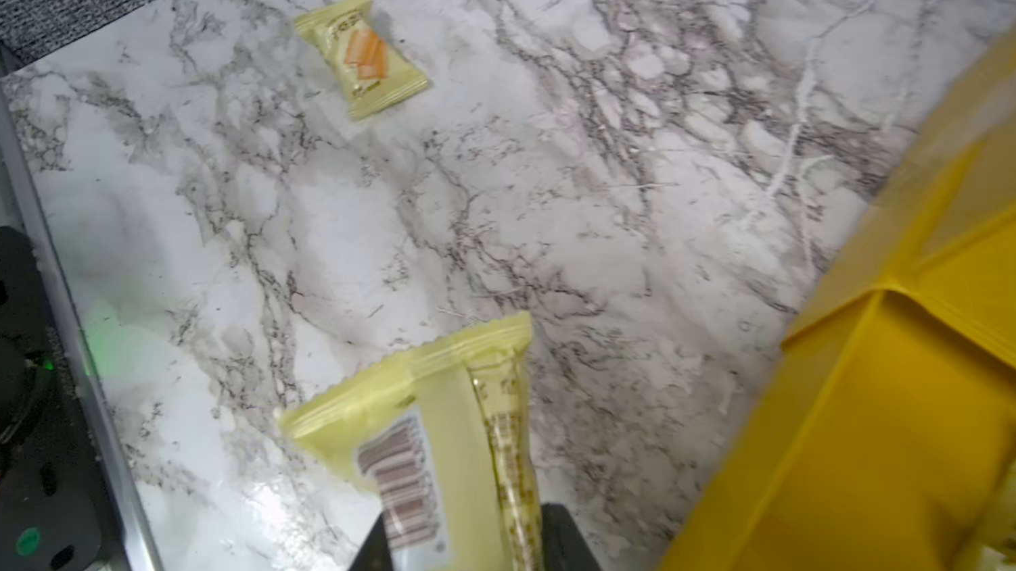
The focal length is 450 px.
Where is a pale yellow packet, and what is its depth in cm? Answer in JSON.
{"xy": [378, 78], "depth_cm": 29.4}
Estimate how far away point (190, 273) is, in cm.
26.3
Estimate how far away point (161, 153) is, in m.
0.30
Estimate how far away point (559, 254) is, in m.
0.26
